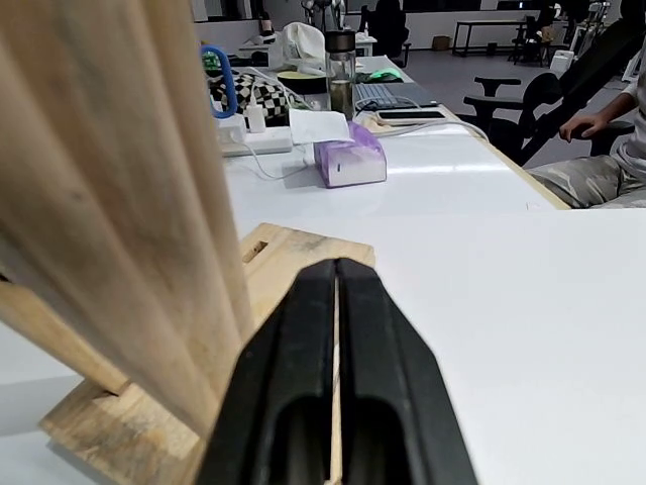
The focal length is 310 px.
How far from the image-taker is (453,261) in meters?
0.32

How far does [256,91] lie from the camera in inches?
26.02

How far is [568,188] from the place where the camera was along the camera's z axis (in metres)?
0.96

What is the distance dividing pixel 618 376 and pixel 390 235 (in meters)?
0.23

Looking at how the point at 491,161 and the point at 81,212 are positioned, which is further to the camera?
the point at 491,161

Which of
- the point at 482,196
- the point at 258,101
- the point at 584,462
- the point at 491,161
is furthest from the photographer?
the point at 258,101

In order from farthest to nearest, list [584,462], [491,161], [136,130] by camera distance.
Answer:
1. [491,161]
2. [584,462]
3. [136,130]

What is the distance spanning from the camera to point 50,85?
53mm

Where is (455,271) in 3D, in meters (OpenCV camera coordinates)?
(0.126, 0.014, 0.306)

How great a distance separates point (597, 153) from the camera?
1.06 meters

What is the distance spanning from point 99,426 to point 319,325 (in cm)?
17.8

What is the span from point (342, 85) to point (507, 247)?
51.9 cm

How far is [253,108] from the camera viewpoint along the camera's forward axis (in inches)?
24.32

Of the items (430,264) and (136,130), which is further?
(430,264)

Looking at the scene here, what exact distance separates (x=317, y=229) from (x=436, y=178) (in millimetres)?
231

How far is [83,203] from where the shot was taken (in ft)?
0.21

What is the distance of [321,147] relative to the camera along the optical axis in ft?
1.54

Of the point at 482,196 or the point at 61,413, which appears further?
the point at 482,196

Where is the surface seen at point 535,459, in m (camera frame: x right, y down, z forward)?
(0.118, 0.115, 0.174)

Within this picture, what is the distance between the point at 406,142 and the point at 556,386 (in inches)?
20.55

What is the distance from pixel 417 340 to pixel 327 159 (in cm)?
42.2

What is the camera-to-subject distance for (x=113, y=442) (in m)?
0.16

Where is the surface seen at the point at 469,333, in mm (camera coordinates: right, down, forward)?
(112, 61, 245)
